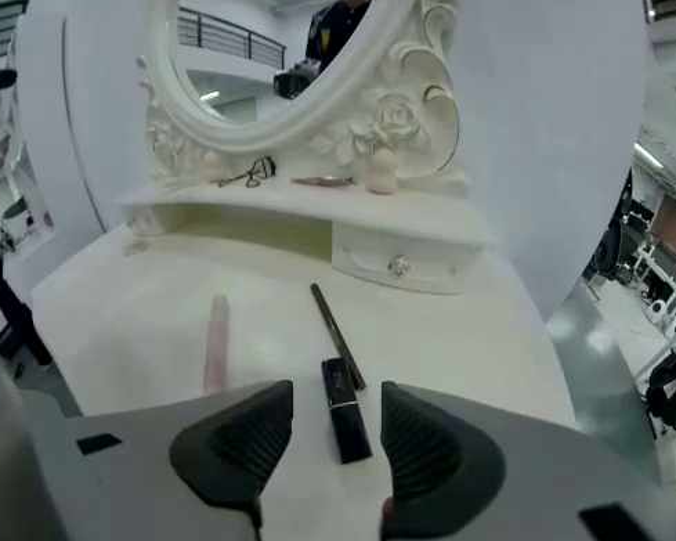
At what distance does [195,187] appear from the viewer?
1.088 feet

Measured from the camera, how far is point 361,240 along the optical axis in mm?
234

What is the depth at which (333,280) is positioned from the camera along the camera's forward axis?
10.40 inches

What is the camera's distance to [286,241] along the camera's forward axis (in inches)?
13.47

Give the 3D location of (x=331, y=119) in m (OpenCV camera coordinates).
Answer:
(-0.010, -0.221, 0.269)

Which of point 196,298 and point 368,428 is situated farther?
point 196,298

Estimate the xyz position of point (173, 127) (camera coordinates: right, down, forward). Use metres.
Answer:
(-0.359, -0.316, 0.338)

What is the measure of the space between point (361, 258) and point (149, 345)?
256mm

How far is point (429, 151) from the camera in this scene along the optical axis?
9.83 inches

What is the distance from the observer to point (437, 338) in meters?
0.193

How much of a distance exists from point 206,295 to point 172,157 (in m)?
0.396

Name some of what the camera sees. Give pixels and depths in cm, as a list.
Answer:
- thin black pencil (335, 334): 19.5 cm
- short black lipstick tube (346, 422): 12.1 cm
- knob (400, 264): 22.2 cm
- pink tube (217, 345): 17.7 cm

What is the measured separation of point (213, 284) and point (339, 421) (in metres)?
0.226

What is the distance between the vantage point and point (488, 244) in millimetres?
181

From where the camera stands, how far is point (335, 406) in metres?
0.129

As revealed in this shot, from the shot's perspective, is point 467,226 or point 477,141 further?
point 477,141

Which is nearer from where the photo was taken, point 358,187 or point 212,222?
point 358,187

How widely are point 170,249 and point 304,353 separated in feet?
1.110
